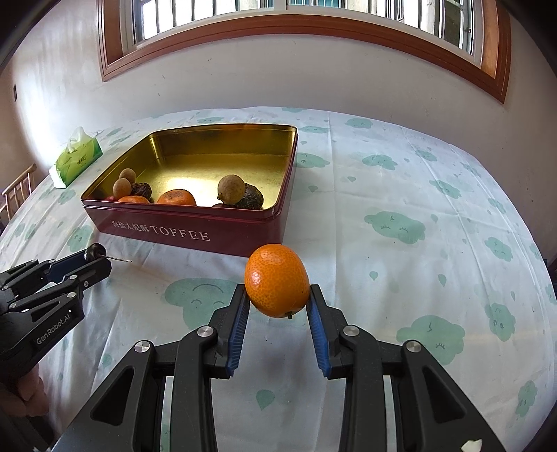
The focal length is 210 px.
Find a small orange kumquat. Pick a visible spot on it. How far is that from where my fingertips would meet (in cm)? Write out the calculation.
Where the fingertips would meet: at (279, 295), depth ≈ 12.9 cm
Small orange kumquat: at (276, 280), depth ≈ 10.1 cm
Forward = object depth - fingertip depth = 10.1 - 12.9 = -2.8 cm
Right of the fingertips ≈ -0.1 cm
Down from the fingertips ≈ -1.6 cm
Straight-line distance = sqrt(forward^2 + right^2 + down^2) = sqrt((-2.8)^2 + (-0.1)^2 + (-1.6)^2) = 3.2 cm
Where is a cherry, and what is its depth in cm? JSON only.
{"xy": [94, 251], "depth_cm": 14.3}
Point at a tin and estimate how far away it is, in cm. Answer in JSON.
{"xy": [195, 231], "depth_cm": 16.3}
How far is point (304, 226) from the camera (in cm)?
20.1
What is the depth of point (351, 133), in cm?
36.7
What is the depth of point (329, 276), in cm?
16.5
